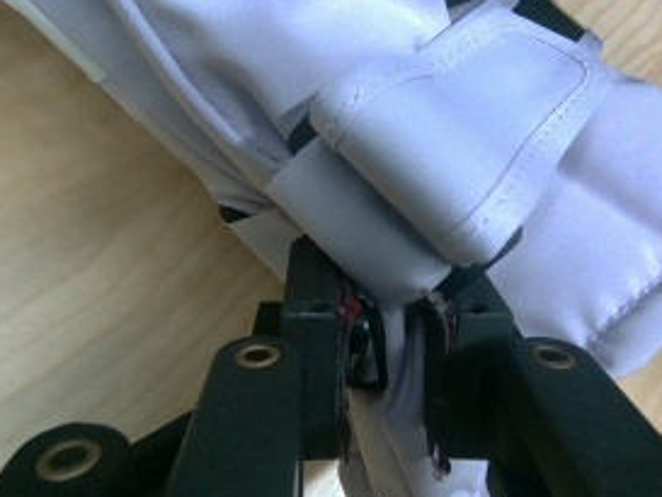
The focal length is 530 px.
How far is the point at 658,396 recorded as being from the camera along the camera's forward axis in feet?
0.624

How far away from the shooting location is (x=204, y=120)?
3.46 inches

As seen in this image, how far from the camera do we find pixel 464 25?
9.3 centimetres

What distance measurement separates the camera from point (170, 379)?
14.1 cm

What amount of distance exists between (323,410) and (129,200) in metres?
0.106

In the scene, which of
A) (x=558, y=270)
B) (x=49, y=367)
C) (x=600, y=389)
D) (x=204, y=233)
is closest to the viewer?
(x=600, y=389)

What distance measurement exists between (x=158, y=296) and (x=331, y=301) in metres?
0.085

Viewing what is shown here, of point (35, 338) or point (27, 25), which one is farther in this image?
point (27, 25)

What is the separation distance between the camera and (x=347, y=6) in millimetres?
85

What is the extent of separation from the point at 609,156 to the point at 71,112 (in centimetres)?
15.0

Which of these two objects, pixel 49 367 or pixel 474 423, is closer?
pixel 474 423

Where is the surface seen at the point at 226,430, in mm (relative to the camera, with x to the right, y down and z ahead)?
(-11, 20, 57)

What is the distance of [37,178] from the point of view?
0.151 m

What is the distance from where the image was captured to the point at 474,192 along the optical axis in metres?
0.077

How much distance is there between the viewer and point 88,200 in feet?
0.504

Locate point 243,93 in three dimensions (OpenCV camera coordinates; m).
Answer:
(-0.014, -0.025, 0.087)

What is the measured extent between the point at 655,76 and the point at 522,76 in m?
0.229
